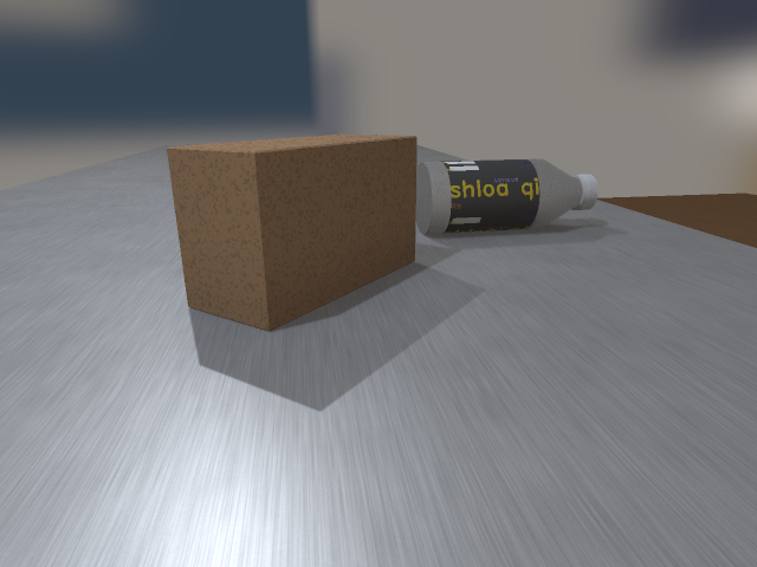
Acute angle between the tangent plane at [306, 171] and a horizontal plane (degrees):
90°
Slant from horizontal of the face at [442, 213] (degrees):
75°
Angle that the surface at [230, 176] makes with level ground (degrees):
90°
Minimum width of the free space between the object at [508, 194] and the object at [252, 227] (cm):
5.4 centimeters
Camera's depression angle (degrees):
19°
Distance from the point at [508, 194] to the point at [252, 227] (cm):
23.6 centimeters
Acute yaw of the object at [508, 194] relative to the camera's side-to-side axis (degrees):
11°
